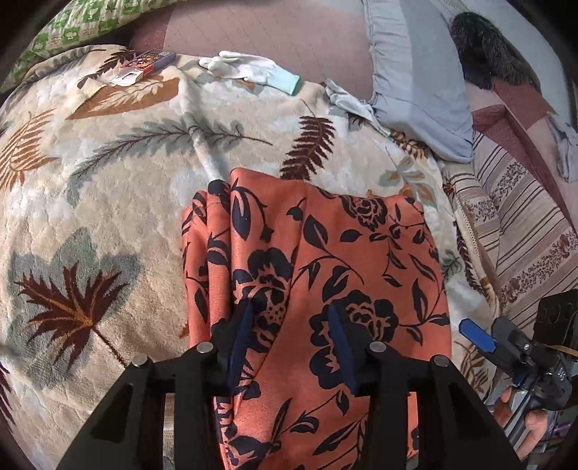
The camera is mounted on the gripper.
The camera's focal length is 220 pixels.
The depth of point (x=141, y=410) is 1.7in.
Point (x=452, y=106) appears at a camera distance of 12.9in.
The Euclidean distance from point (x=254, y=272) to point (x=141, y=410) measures 3.6in.
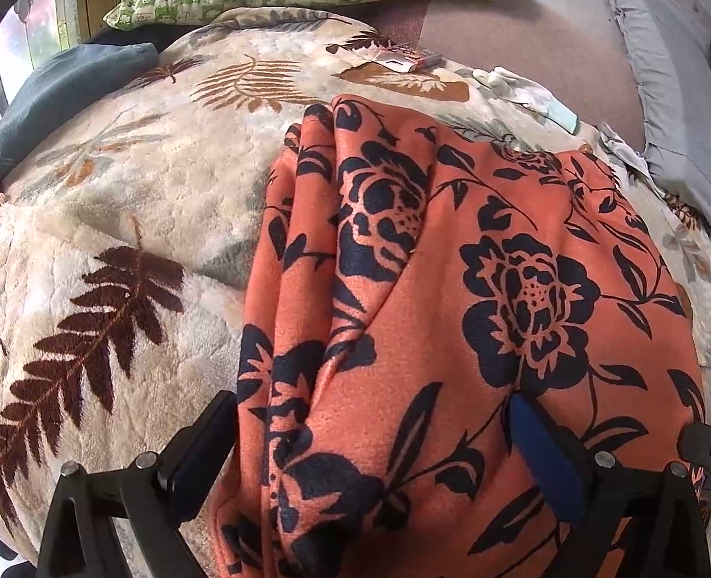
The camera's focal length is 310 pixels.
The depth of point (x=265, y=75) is 10.7in.
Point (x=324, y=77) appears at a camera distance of 11.1in.
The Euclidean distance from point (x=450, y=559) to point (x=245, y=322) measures 3.9in.
